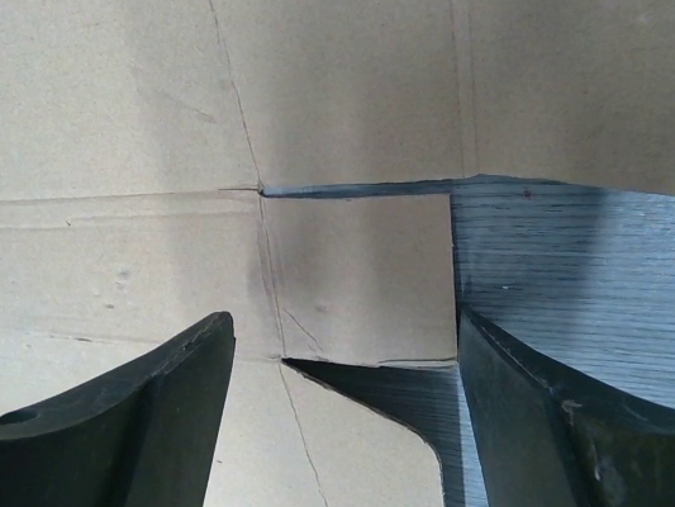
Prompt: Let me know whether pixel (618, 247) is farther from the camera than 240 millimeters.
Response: no

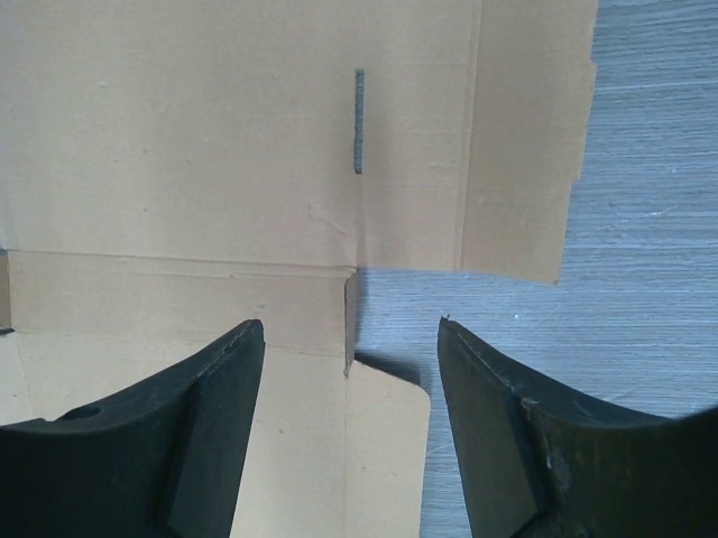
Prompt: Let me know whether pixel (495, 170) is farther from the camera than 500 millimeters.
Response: no

